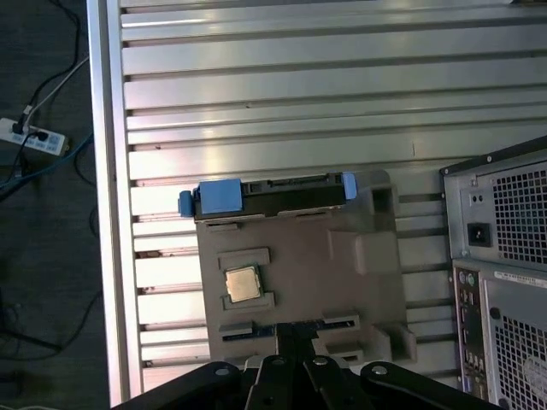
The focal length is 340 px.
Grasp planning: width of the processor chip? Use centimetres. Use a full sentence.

In reality, the processor chip is 3.5 centimeters wide.

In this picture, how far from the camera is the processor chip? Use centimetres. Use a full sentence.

The range from the camera to the processor chip is 35.4 centimeters.

